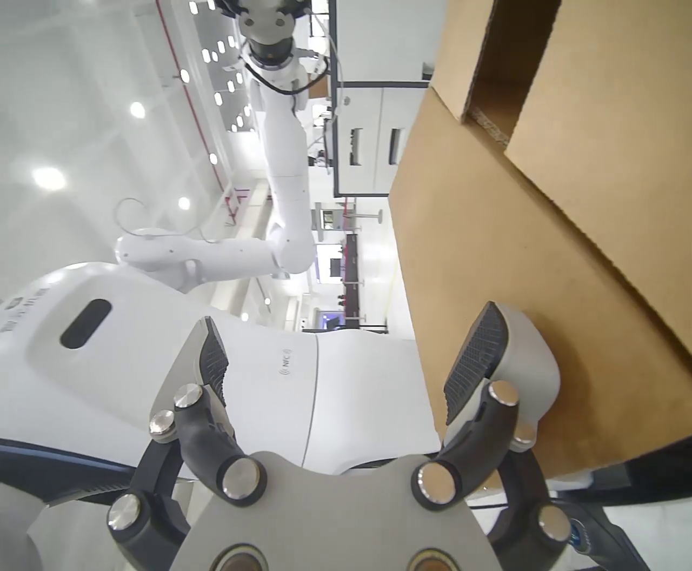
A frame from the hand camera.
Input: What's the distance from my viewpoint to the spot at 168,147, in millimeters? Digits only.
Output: 4536
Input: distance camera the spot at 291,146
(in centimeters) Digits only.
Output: 51.5
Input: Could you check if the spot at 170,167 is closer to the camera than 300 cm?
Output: No.
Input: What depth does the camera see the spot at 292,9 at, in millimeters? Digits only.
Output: 300
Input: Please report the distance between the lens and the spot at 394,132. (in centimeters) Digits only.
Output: 83.4
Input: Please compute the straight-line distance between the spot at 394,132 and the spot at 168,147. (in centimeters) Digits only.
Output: 533.4
